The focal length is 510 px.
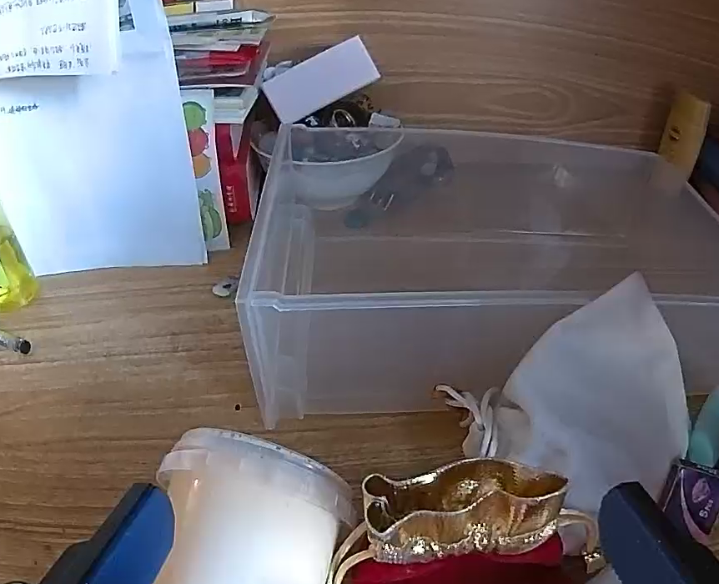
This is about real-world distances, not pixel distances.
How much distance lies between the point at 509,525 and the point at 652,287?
0.848 feet

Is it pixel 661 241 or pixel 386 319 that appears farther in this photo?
pixel 661 241

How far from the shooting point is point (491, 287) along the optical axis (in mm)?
304

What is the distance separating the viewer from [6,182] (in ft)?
0.87

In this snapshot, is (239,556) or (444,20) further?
(444,20)

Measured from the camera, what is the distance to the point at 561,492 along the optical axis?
127 millimetres

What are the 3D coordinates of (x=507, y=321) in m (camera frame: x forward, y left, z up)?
(0.191, -0.057, -0.011)

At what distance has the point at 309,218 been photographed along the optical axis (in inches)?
13.18

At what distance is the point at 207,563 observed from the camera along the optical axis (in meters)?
0.13

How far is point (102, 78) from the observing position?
0.23 meters

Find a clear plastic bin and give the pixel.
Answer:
[503, 286]

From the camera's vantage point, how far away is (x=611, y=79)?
1.288ft

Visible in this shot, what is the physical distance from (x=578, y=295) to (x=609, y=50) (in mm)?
315

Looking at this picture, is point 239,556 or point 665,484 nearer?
point 239,556

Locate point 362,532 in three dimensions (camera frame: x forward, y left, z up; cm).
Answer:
(14.6, 0.0, -7.4)

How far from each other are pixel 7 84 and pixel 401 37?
28.2 centimetres

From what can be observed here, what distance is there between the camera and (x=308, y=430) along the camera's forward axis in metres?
0.23

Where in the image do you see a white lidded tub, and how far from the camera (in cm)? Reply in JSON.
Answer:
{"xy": [253, 537], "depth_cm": 13.2}

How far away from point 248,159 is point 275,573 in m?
0.26
